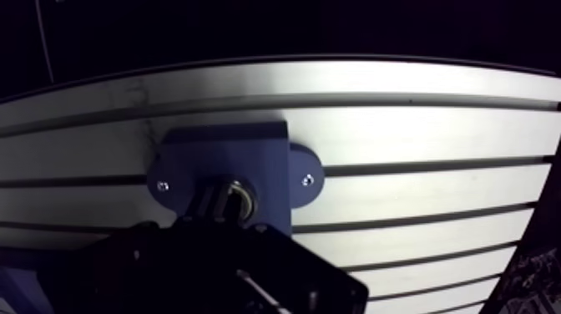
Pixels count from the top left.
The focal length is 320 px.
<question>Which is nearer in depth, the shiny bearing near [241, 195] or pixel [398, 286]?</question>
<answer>shiny bearing near [241, 195]</answer>
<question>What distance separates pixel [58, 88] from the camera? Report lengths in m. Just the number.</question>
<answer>0.179</answer>
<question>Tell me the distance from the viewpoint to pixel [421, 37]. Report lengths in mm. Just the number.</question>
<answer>170</answer>
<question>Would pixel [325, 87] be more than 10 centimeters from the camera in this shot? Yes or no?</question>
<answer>yes</answer>
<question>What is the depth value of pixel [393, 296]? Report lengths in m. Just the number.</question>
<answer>0.289</answer>
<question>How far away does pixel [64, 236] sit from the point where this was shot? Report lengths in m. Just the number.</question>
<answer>0.247</answer>
